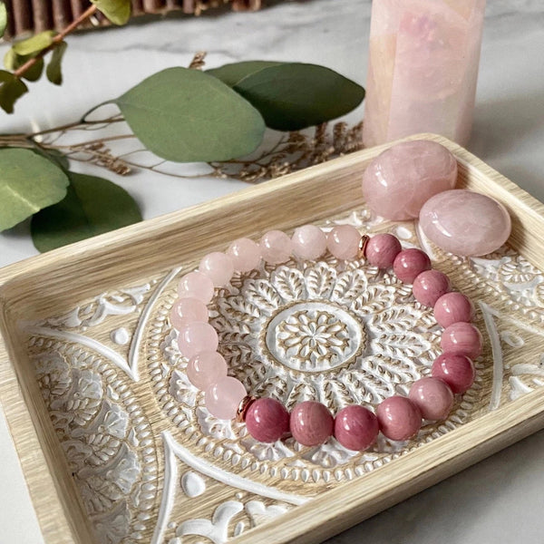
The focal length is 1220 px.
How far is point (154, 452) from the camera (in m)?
0.234
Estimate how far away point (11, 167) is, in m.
0.292
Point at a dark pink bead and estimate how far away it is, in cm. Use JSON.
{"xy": [267, 420], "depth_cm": 23.3}
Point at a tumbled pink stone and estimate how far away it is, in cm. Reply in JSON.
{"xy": [408, 178], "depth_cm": 27.8}
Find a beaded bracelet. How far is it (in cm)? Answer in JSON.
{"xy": [315, 412], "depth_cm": 23.2}
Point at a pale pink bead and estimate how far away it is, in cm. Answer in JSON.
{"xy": [432, 398], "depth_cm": 23.5}
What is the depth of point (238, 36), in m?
0.387
